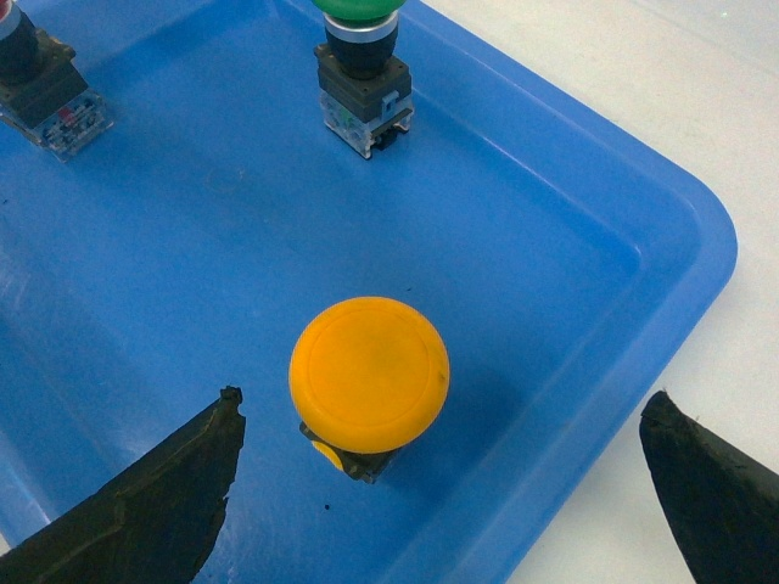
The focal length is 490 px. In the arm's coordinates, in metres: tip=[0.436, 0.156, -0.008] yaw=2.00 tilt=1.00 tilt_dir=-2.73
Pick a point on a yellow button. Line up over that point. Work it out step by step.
Yellow button: at (368, 374)
Where the gripper would land: (434, 422)
Error right in the image: about -0.015 m
Error up in the image: about 0.010 m
Image right, in the arm's axes = (cos(yaw), sin(yaw)) = (cos(2.00), sin(2.00)) = (-0.416, 0.909)
Image up, in the arm's axes = (-sin(yaw), cos(yaw)) = (-0.909, -0.416)
Move = error right * image right + error up * image up = -0.015 * (-0.416, 0.909) + 0.010 * (-0.909, -0.416) = (-0.003, -0.018) m
Goal = tip + move = (0.436, 0.156) + (-0.003, -0.018) = (0.433, 0.138) m
Distance to move = sqrt((-0.003)^2 + (-0.018)^2) = 0.018 m
Lined up before moving (within 0.02 m)? 0.018 < 0.02, so yes
